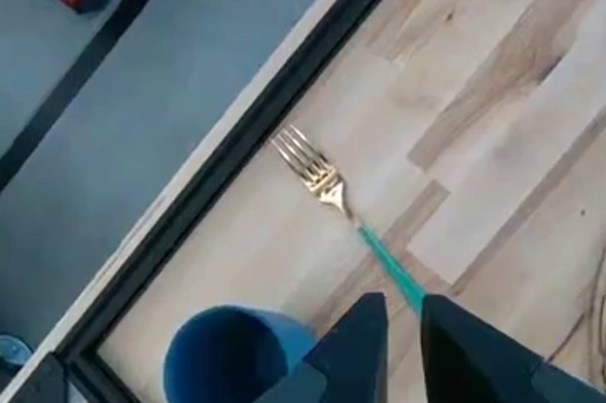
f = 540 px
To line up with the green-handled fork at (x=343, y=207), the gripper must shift left.
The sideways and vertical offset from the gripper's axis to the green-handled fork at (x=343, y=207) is 25mm left and 69mm down.
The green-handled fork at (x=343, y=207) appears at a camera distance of 406mm.
